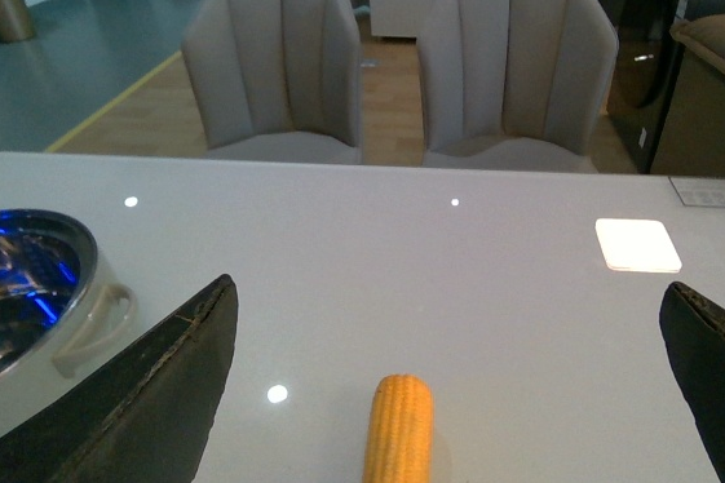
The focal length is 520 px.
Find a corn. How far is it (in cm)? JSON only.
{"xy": [399, 428], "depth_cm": 37.9}
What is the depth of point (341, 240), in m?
0.669
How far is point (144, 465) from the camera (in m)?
0.071
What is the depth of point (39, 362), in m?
0.352
